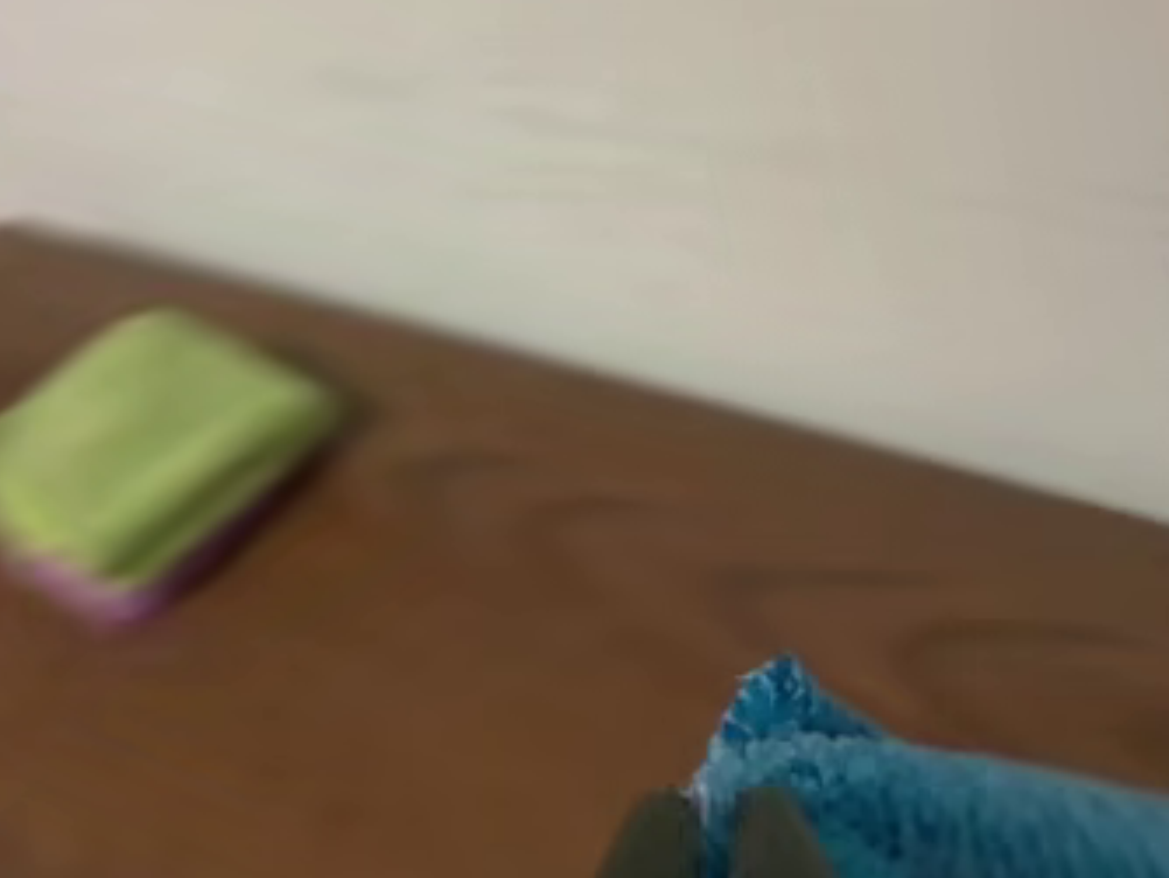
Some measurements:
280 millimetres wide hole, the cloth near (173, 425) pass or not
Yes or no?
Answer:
yes
